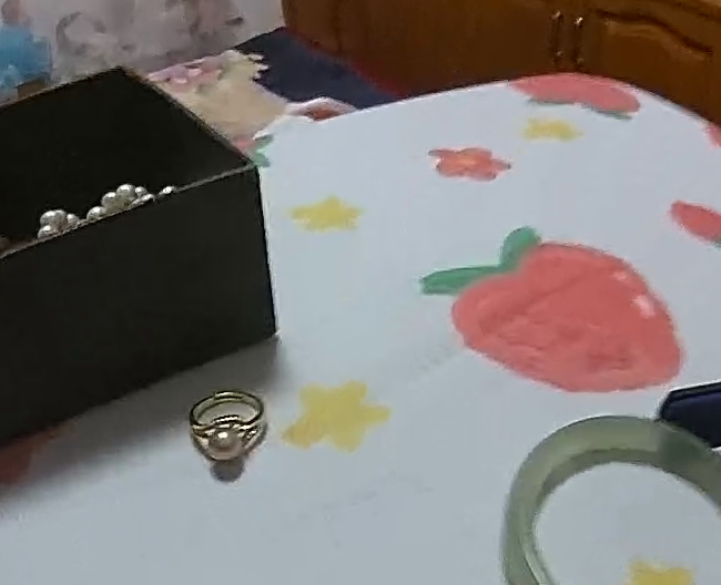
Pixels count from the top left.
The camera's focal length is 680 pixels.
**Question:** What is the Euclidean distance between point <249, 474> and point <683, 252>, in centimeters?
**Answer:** 19.1 centimeters

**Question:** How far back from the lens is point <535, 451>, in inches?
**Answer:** 6.6 inches

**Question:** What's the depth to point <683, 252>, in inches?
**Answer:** 9.9 inches

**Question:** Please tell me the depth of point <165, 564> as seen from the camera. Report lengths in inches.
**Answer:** 5.5 inches

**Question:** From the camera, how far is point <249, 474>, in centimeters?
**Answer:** 16.1 centimeters

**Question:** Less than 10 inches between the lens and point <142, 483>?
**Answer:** yes

